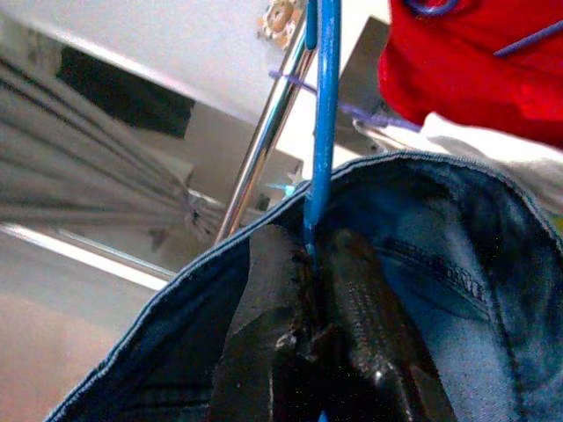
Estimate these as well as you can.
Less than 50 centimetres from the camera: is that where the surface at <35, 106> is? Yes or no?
No
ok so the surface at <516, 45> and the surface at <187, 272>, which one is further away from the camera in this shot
surface at <516, 45>
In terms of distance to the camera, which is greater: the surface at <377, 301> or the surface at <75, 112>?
surface at <75, 112>
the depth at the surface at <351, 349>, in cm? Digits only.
5.9
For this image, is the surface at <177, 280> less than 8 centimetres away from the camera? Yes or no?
No
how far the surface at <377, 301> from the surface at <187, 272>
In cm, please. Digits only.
6.7
